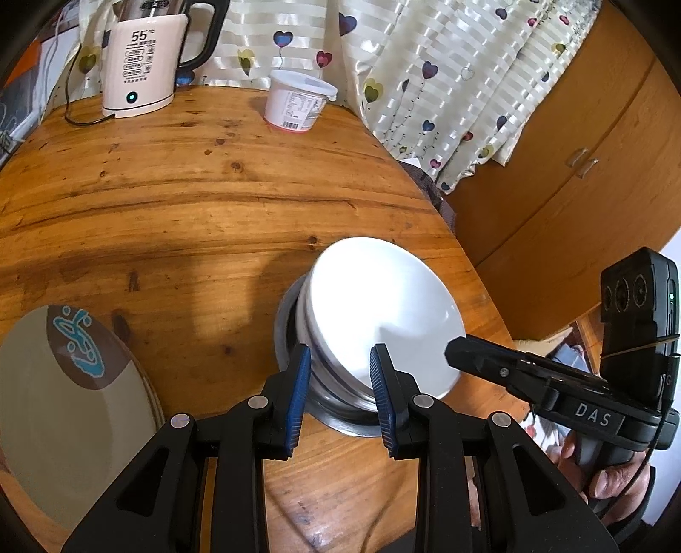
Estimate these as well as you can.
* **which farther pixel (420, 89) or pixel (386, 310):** pixel (420, 89)
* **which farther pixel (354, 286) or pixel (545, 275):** pixel (545, 275)
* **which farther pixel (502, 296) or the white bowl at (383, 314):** pixel (502, 296)
